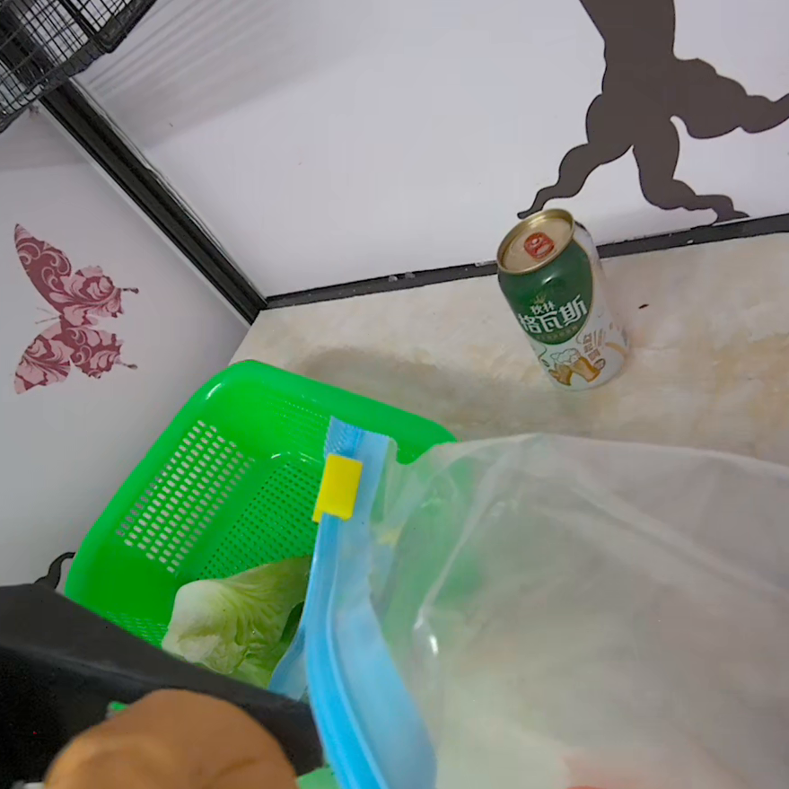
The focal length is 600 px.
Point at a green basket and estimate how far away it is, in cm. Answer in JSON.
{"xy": [207, 512], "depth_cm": 62.2}
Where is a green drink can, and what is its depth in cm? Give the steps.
Position in the image: (548, 257)
Edge pixels: (527, 217), (595, 386)
Size in the image = sqrt((595 - 527)**2 + (386 - 217)**2) = 182 px
True size ~ 12.0 cm
Distance = focal length * true size / size in the image = 600 * 12.0 / 182 = 39.6 cm
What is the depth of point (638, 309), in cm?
47.3
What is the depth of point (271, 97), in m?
0.600
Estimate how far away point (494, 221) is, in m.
0.602
